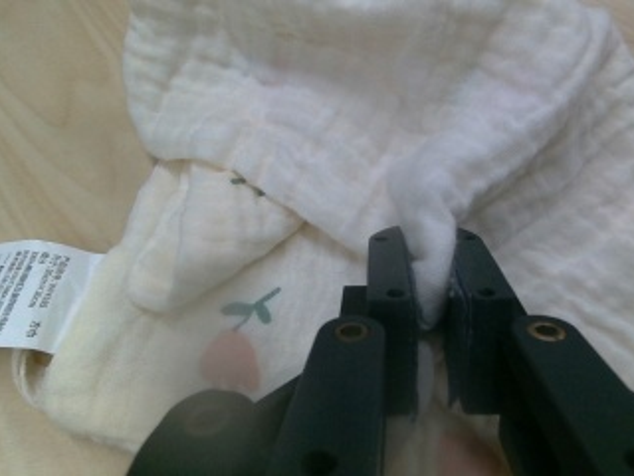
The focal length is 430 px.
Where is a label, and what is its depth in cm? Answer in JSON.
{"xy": [26, 276], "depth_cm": 12.1}
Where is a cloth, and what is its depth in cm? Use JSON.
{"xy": [341, 119], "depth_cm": 12.9}
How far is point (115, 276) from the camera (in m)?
0.10
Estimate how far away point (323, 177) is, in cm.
11.5
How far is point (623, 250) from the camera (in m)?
0.09
